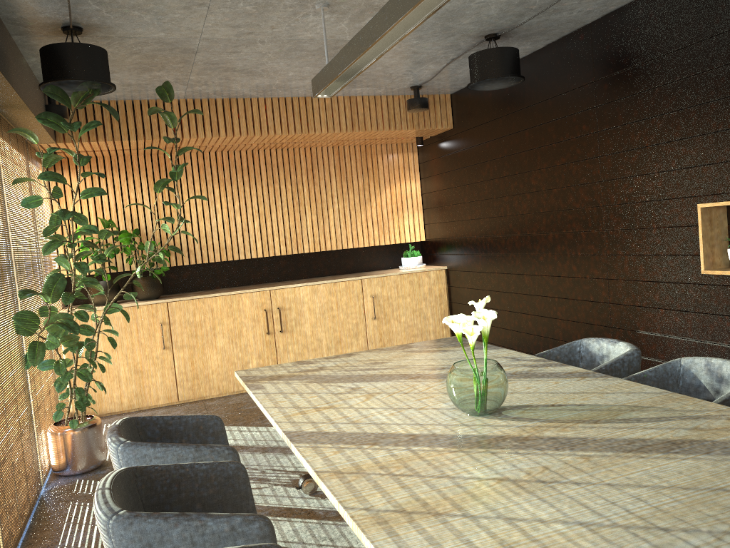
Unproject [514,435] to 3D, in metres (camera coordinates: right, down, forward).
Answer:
(0.63, 0.68, 2.67)

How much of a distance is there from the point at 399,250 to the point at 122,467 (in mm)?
6621

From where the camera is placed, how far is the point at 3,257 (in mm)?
4965

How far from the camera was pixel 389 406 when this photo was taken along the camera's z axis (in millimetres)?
3291

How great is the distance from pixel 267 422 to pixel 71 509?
2161 mm

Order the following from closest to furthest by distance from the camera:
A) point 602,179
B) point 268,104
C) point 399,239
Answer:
point 602,179 → point 268,104 → point 399,239

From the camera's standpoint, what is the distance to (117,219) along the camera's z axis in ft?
26.4

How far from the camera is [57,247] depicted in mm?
4850

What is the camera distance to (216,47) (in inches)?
209

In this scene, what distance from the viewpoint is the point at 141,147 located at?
24.0 feet

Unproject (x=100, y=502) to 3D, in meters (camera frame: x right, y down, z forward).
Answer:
(-0.98, 0.85, 2.35)

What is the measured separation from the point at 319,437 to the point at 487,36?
166 inches

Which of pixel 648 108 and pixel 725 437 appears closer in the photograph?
pixel 725 437

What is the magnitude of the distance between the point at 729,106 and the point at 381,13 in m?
2.64

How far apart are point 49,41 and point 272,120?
113 inches

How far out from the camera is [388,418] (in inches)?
121

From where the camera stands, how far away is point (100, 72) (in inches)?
177

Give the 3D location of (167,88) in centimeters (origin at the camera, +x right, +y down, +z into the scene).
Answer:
(-170, -160, 543)

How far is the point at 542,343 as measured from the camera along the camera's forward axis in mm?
6785

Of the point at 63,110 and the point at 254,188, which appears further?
the point at 254,188

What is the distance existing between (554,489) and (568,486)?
0.05 m

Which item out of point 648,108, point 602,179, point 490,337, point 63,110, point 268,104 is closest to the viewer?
point 648,108

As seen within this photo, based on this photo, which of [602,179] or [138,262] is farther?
[138,262]
